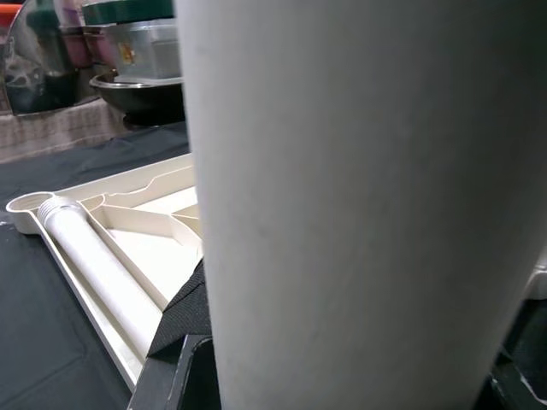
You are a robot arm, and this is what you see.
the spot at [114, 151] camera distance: 70.2 centimeters.
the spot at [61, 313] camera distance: 34.0 centimeters.
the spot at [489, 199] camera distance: 4.5 centimeters.
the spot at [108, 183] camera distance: 50.7 centimeters.
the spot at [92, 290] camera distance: 32.3 centimeters.
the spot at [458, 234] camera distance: 4.6 centimeters.
